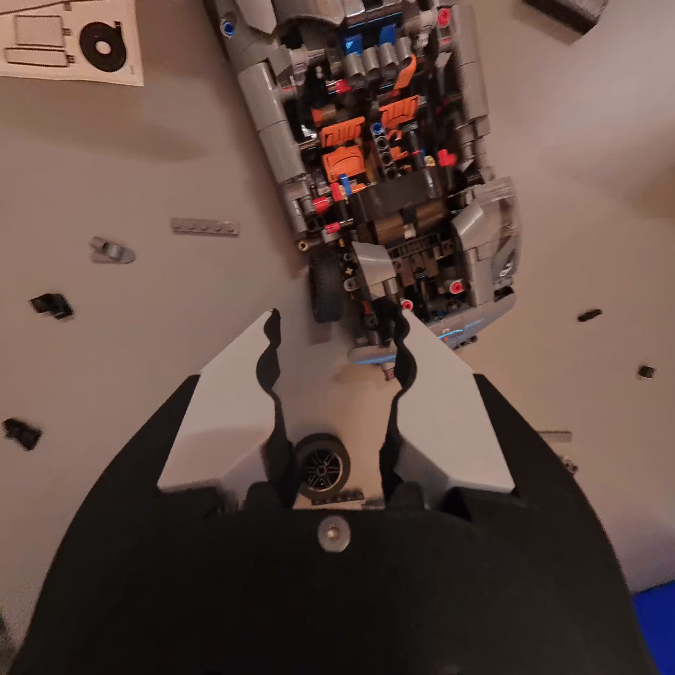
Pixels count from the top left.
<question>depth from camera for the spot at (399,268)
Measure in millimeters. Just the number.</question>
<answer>156</answer>
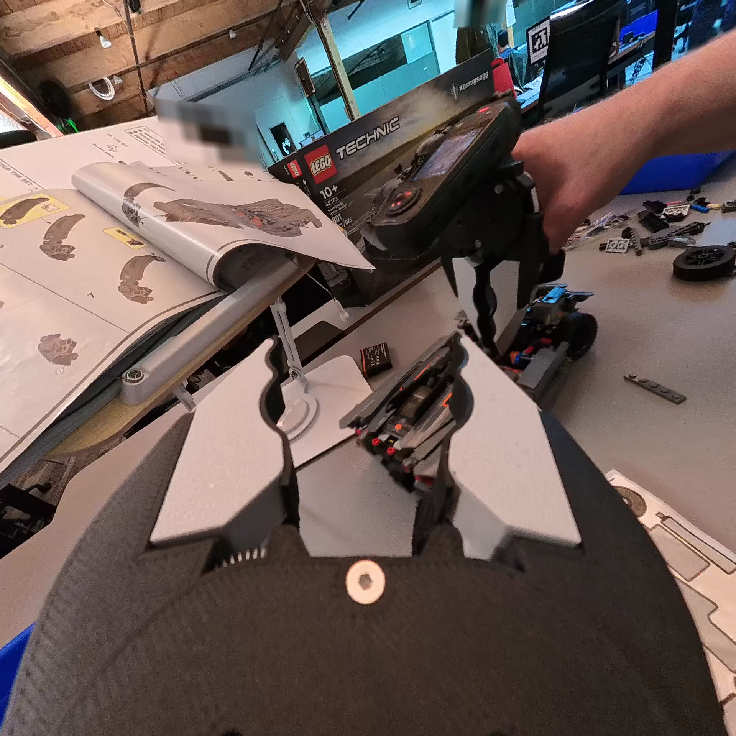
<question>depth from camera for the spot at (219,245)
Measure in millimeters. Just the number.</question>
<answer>250</answer>
